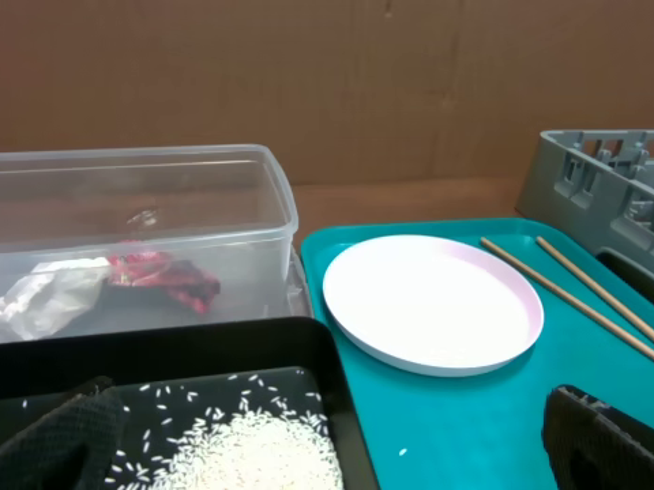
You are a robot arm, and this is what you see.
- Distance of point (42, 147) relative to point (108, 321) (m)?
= 0.357
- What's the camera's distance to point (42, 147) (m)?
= 0.547
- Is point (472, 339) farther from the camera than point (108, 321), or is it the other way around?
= point (472, 339)
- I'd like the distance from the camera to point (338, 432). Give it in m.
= 0.272
